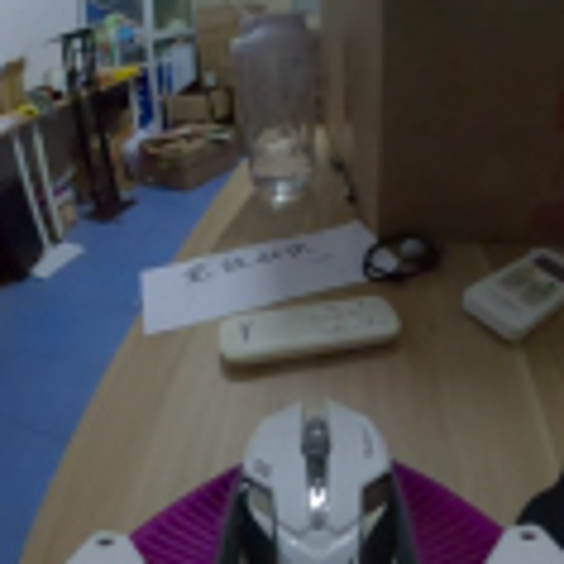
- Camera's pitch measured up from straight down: 55 degrees
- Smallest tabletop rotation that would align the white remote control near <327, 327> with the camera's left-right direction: 7 degrees
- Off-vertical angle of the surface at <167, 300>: 89 degrees
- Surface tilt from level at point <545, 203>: 89 degrees
